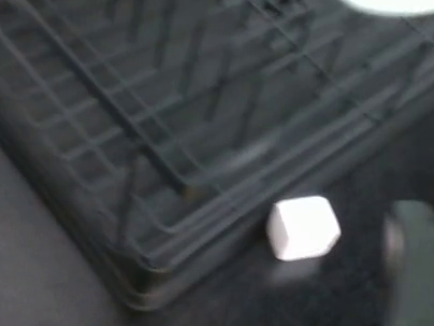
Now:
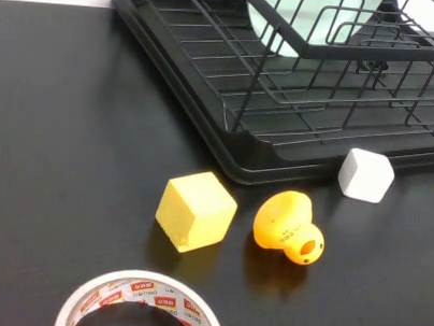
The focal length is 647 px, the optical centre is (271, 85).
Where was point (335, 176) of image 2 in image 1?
[264, 231]
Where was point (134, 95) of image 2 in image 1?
out of view
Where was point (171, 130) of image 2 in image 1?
[34, 242]
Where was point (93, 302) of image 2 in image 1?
out of view
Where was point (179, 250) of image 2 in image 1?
out of view
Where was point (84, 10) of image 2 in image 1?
out of view
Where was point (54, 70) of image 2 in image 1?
out of view
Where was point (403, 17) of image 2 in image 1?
out of view
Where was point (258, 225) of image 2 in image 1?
out of view
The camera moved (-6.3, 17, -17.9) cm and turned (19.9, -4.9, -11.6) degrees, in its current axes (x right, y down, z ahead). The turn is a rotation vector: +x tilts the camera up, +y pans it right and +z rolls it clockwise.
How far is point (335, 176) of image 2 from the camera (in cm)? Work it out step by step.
In image 1: (264, 231)
Lens distortion: small
Corrected for the turn = (264, 231) rotated by (-19.9, 4.9, 11.6) degrees = (264, 498)
Disparity in y = 498 - 176 = 322 px
Pixels from centre = 498 - 85 = 413 px
Depth = (focal length * move down - pixels from centre * move ahead) / disparity = (647 * 17 - 413 * (-17.9)) / 322 = (10999 - (-7392.7)) / 322 = 18391.7 / 322 = 57.1 cm
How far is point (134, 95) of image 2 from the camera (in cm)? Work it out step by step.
In image 1: out of view, so can't triangulate
Depth ~ 57.9 cm
